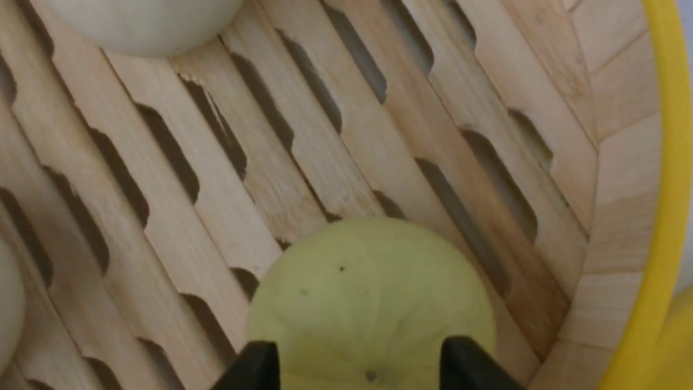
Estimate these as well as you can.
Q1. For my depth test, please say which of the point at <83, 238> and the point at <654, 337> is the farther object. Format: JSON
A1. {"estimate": "point at <83, 238>"}

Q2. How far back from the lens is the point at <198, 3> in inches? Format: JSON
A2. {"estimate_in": 5.8}

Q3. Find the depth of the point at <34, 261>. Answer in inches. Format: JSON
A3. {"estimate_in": 6.2}

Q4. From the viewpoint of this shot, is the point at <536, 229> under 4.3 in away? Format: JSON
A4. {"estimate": false}

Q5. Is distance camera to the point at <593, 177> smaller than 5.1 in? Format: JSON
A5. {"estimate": false}

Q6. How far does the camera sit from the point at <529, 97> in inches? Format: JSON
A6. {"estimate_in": 6.5}

